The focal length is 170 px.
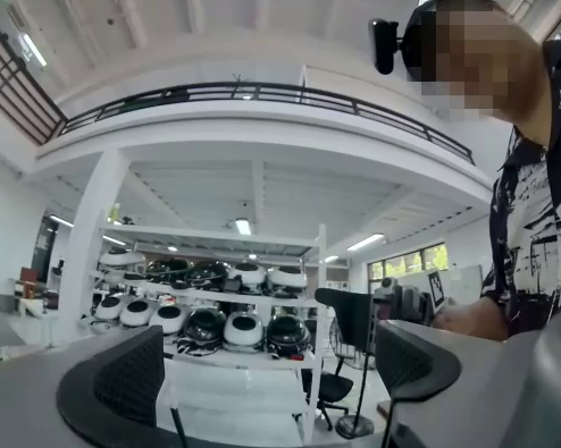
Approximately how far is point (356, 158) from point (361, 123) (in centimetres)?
42.7

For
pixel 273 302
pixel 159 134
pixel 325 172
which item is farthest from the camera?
pixel 325 172

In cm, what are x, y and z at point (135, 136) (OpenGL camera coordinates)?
(-154.4, 99.9, -143.7)

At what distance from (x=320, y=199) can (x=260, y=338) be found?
7.820 ft

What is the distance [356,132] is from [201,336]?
90.46 inches

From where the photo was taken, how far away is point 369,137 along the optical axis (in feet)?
5.51

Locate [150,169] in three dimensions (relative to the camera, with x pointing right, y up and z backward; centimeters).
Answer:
(-195.8, 88.0, -219.8)

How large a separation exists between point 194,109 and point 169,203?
2.39 m

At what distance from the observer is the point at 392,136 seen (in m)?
1.63

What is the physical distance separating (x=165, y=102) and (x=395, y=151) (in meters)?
3.12

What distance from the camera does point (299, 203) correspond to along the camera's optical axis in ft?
10.25

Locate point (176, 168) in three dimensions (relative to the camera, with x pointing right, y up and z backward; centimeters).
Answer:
(-148.8, 83.9, -222.1)

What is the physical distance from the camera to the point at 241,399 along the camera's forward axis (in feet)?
3.10

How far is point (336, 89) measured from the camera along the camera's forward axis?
272.0 centimetres

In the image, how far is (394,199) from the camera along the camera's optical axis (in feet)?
8.02

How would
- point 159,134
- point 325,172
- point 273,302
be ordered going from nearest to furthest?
1. point 273,302
2. point 159,134
3. point 325,172

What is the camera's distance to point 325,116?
157.8cm

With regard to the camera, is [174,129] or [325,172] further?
[325,172]

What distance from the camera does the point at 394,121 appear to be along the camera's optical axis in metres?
2.27

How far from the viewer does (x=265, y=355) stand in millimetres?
1044

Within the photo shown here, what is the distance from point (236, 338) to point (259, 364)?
0.25 meters

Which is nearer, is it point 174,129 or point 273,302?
point 273,302

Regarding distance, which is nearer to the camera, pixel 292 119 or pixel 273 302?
pixel 273 302
